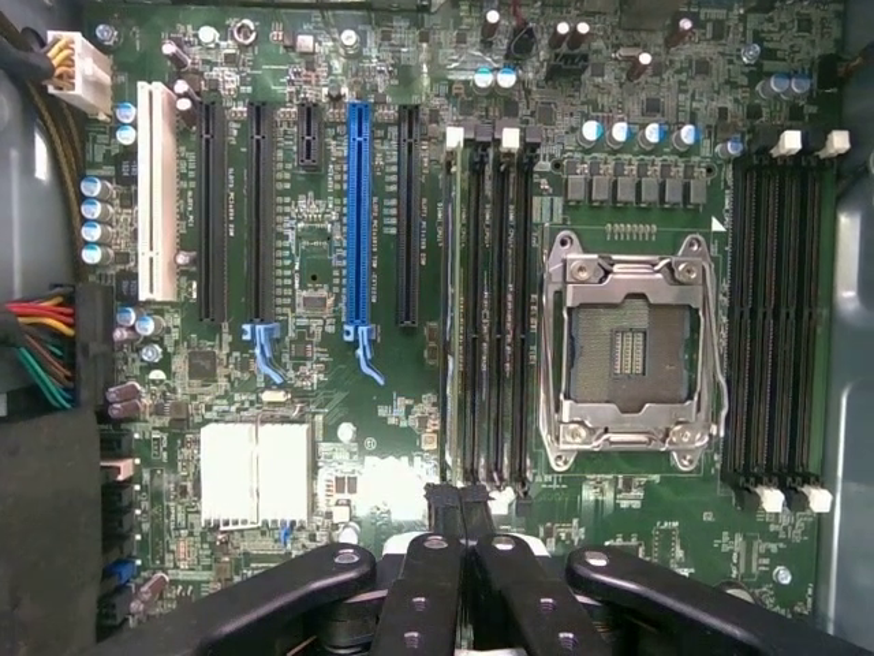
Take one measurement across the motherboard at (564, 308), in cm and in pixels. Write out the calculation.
Physical span ≈ 30.6 cm
Edge pixels: (118, 310), (830, 307)
Span in pixels = √((830 - 118)² + (310 - 307)²) = 712 px
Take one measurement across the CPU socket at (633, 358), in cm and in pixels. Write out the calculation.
Physical span ≈ 8.3 cm
Edge pixels: (632, 450), (635, 256)
Span in pixels = √((635 - 632)² + (450 - 256)²) = 194 px
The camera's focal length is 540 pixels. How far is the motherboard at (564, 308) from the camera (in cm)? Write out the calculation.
Distance from the camera = focal length · physical span / span in pixels = 540 · 30.6 / 712 = 23.2 cm
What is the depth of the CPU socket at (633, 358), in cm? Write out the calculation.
Distance from the camera = focal length · physical span / span in pixels = 540 · 8.3 / 194 = 23.1 cm
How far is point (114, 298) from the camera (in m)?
0.224
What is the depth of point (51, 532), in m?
0.180
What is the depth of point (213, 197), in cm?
22.3
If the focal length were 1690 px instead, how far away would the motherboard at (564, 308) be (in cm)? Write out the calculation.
Distance from the camera = focal length · physical span / span in pixels = 1690 · 30.6 / 712 = 72.6 cm
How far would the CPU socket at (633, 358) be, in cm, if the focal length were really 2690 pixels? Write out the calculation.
Distance from the camera = focal length · physical span / span in pixels = 2690 · 8.3 / 194 = 115.1 cm
